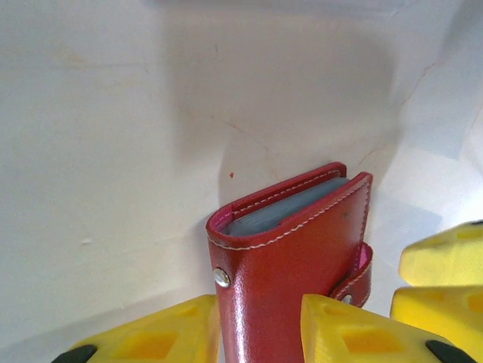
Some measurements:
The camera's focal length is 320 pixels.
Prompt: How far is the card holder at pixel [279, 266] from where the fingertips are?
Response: 14 mm

